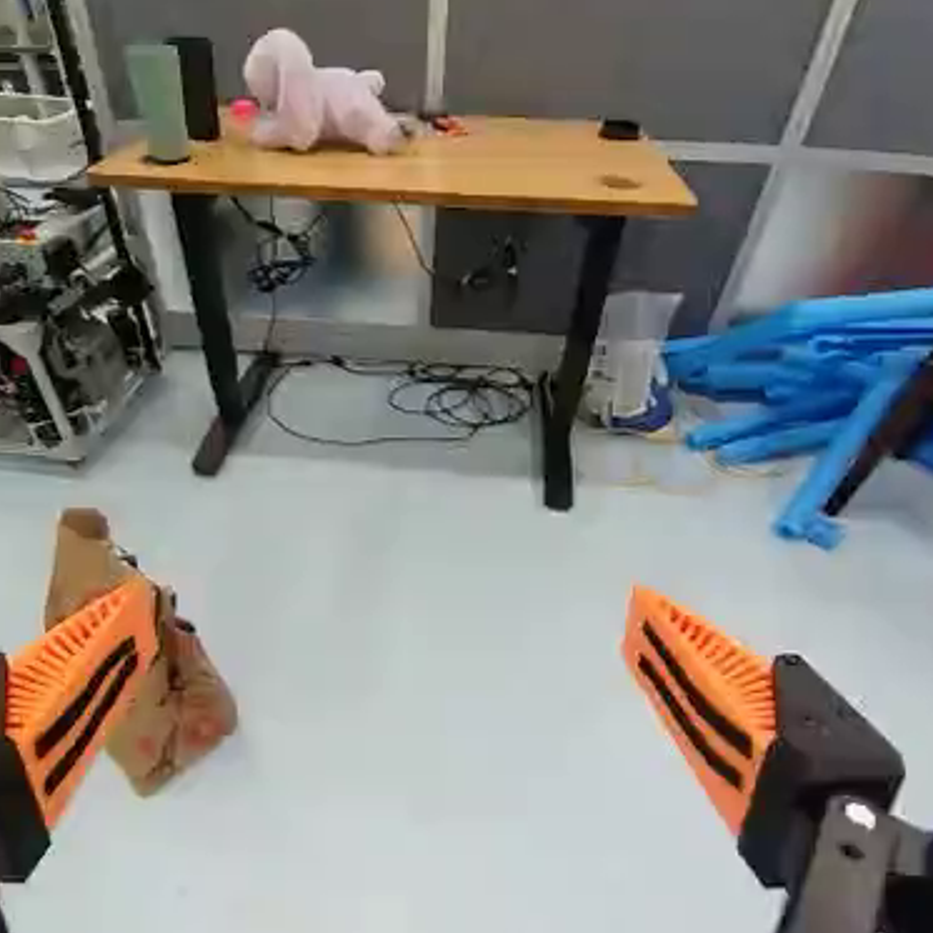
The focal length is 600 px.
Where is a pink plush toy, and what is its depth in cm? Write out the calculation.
Location: (311, 103)
Edges: (250, 88), (380, 93)
Span in the image = sqrt((380 - 250)^2 + (93 - 88)^2) = 130 px
Physical span: about 24.3 cm
Depth = focal length * physical span / span in the image = 600 * 24.3 / 130 = 112.2 cm
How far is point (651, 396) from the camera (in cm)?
157.7
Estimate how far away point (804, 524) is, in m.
1.34
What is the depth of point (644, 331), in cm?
146.7
